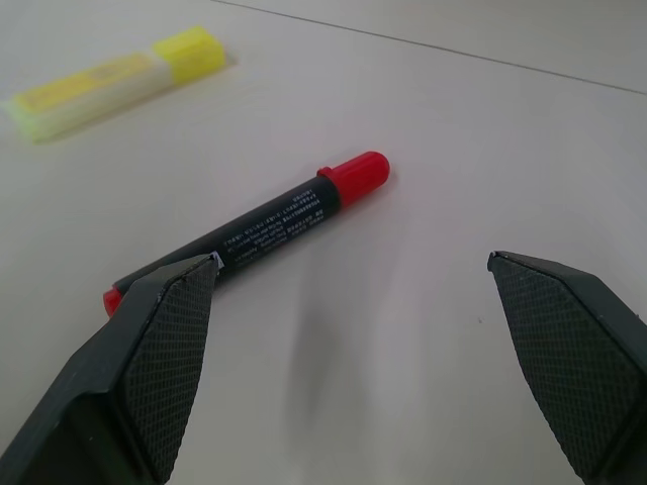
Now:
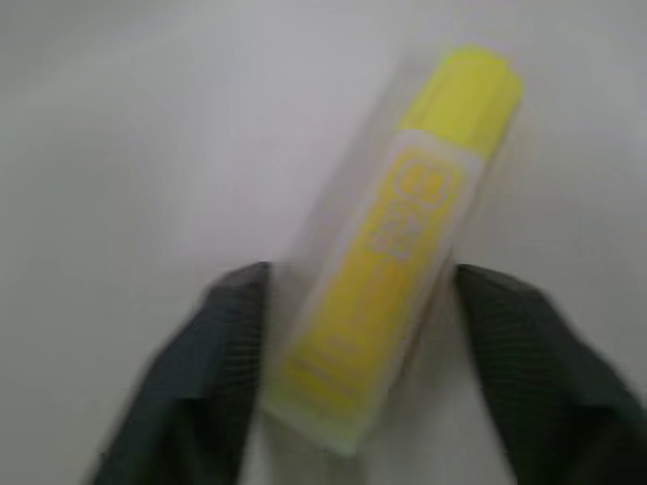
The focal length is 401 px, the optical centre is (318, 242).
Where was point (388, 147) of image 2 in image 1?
[166, 83]
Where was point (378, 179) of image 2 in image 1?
[130, 76]
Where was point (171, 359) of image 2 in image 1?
on the gripper
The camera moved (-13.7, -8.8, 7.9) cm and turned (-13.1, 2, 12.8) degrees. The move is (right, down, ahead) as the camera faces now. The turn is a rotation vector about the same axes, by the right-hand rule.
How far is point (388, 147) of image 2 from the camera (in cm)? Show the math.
Same point in image 1: (166, 83)
Lens distortion: small
With the camera's turn undone = (166, 83) rotated by (13.1, -2, -12.8) degrees = (83, 8)
Disparity in x = 83 - 388 = -305 px
Pixels from centre = 83 - 318 = -235 px
Depth = (focal length * move right - pixels from centre * move ahead) / disparity = (401 * (-13.7) - (-235) * 7.9) / (-305) = (-5493.7 - (-1856.5)) / (-305) = -3637.2 / (-305) = 11.9 cm
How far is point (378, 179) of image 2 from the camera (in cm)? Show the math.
Same point in image 1: (130, 76)
Lens distortion: small
With the camera's turn undone = (130, 76) rotated by (13.1, -2, -12.8) degrees = (40, 9)
Disparity in x = 40 - 378 = -338 px
Pixels from centre = 40 - 318 = -278 px
Depth = (focal length * move right - pixels from centre * move ahead) / disparity = (401 * (-13.7) - (-278) * 7.9) / (-338) = (-5493.7 - (-2196.2)) / (-338) = -3297.5 / (-338) = 9.8 cm
